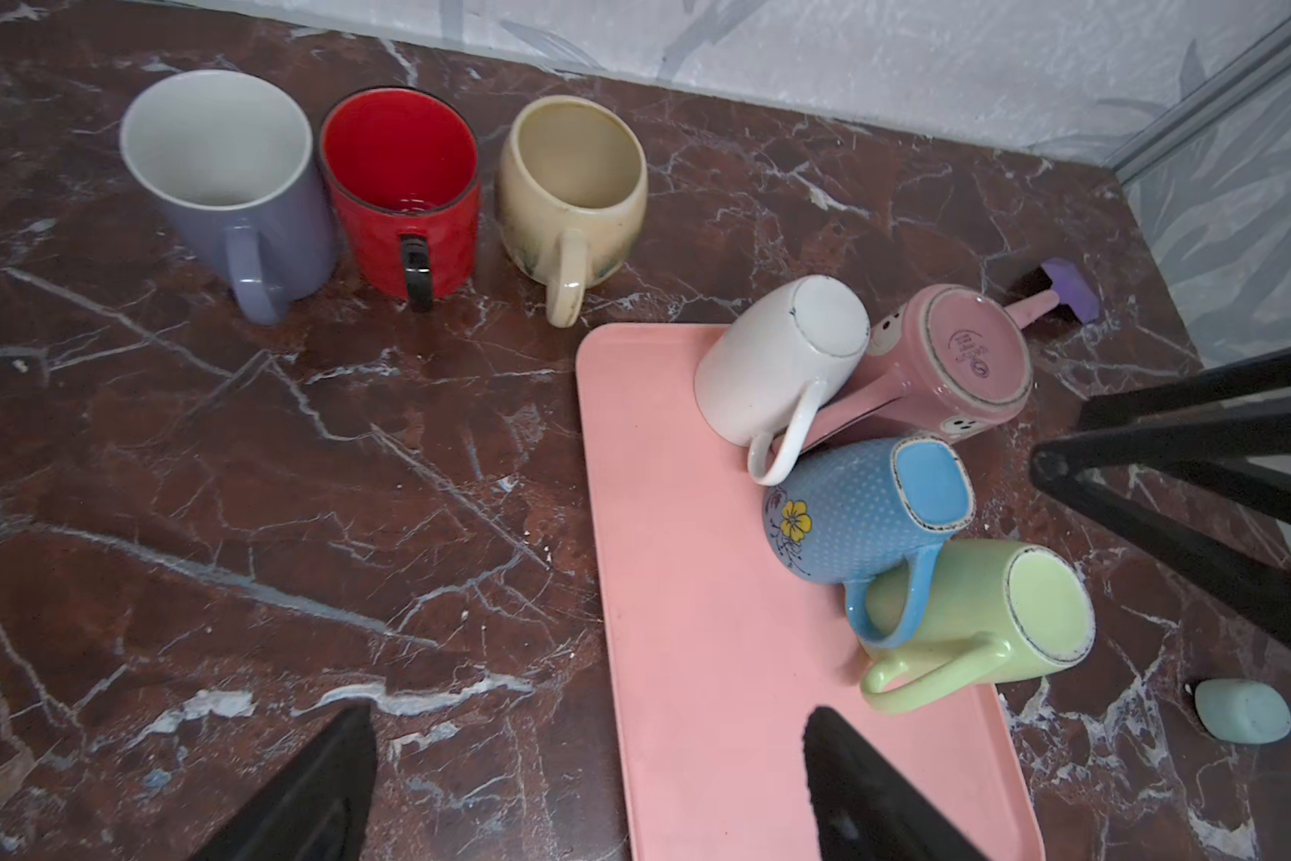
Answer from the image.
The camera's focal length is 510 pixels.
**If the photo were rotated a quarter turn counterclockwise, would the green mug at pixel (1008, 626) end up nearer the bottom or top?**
top

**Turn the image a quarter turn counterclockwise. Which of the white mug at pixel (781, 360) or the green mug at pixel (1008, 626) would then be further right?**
the green mug

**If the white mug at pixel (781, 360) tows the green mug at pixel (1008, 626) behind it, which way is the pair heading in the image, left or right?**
left

